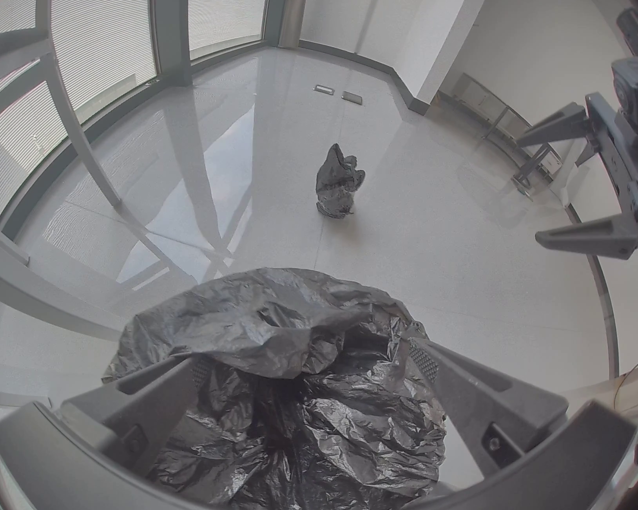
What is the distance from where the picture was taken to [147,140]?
0.469 metres

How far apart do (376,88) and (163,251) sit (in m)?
1.685

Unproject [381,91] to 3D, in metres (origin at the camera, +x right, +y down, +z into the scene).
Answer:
(0.479, -1.206, 1.202)

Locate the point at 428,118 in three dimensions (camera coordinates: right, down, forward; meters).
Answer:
(0.791, -0.956, 1.162)

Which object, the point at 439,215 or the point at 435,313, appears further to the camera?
the point at 439,215

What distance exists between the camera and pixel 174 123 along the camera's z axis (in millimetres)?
530

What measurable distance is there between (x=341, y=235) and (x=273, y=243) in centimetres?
16.1

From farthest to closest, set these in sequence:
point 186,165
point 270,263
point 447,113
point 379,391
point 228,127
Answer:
point 447,113, point 228,127, point 186,165, point 270,263, point 379,391

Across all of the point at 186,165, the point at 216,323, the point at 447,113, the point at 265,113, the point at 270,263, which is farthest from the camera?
the point at 447,113

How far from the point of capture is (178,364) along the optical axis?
0.203ft

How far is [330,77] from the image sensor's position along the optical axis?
1.094 m

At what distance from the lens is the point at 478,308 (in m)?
0.493

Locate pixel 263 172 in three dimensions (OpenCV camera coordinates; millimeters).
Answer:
(-151, -226, 514)

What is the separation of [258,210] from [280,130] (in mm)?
378

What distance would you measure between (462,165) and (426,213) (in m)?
0.627

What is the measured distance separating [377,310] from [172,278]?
1.238ft

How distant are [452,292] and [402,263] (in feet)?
0.563

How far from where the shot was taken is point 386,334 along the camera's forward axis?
13.7 centimetres

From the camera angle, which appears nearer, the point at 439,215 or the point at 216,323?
the point at 216,323

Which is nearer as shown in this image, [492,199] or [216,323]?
[216,323]

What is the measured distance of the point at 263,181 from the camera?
1.637 ft

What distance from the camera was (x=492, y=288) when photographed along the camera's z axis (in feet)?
1.794

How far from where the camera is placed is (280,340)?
0.308ft
